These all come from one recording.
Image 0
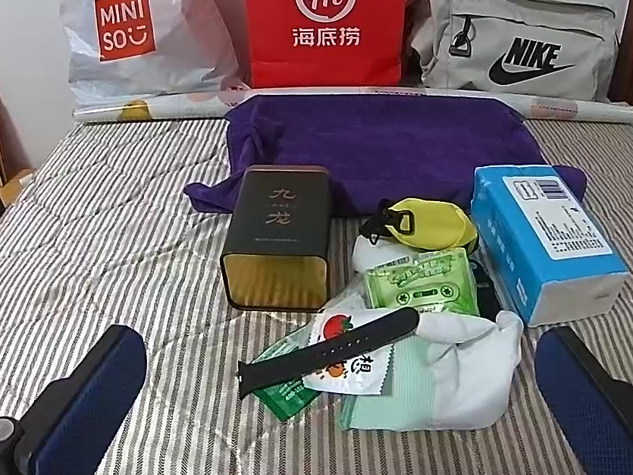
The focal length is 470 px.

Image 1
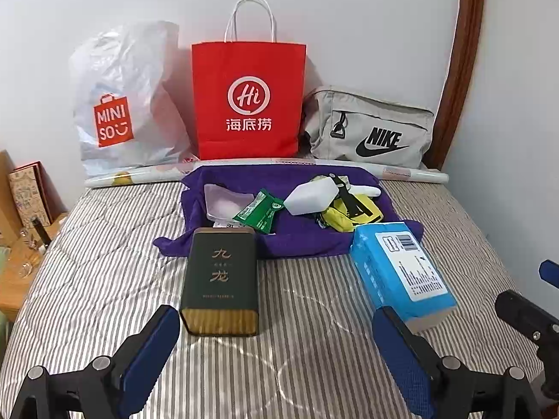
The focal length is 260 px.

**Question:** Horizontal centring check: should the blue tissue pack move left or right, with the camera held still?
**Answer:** left

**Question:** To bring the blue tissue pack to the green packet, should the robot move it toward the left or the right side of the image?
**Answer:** left

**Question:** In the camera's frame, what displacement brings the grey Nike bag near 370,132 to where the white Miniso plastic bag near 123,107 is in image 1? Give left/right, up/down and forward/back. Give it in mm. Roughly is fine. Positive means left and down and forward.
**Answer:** 499, -9, -146

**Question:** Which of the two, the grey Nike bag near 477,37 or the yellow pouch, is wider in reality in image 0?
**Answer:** grey Nike bag

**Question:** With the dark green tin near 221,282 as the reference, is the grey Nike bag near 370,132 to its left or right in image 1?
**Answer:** right

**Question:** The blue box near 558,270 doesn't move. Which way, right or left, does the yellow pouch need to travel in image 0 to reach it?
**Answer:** right

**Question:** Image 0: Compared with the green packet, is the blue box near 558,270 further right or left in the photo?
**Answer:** right

